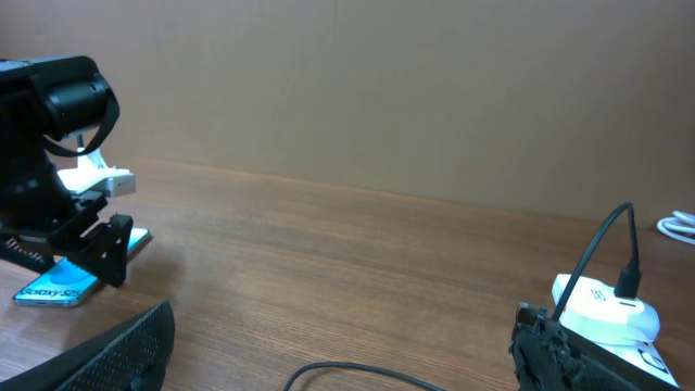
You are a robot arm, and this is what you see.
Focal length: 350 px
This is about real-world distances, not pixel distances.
Q: How far are point x=351, y=126 and point x=238, y=204 from each other? Roughly is fine.
A: 9 in
Q: I want to know how far point x=162, y=128 is from the camera. Roughly is fine.
A: 28 in
Q: How far do you reckon point x=477, y=159 is from point x=162, y=128? Roughly is fine.
A: 24 in
